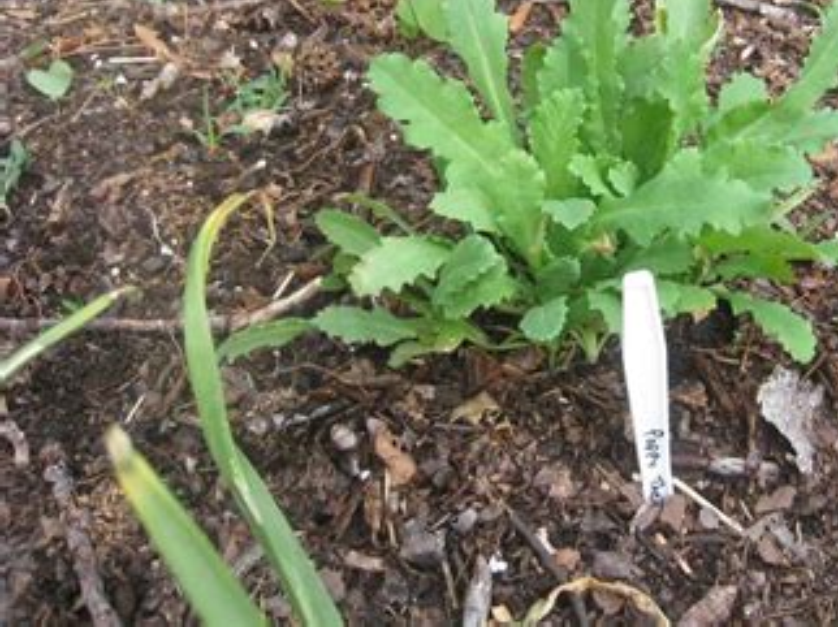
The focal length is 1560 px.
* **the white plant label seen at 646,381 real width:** 0.017 m
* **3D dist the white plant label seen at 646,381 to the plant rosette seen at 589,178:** 0.111 m
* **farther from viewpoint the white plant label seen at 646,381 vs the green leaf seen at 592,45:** the green leaf
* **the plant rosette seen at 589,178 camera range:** 0.711 m
